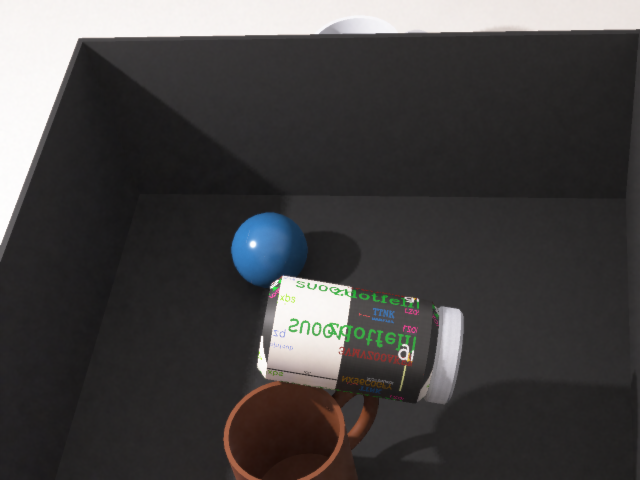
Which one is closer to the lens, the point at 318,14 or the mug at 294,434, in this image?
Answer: the mug at 294,434
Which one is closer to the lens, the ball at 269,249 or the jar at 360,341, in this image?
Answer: the jar
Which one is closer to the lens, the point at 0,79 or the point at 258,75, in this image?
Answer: the point at 258,75
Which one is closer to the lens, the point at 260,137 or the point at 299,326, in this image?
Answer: the point at 299,326
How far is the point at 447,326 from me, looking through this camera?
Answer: approximately 73.7 cm
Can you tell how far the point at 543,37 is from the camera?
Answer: approximately 83.0 cm
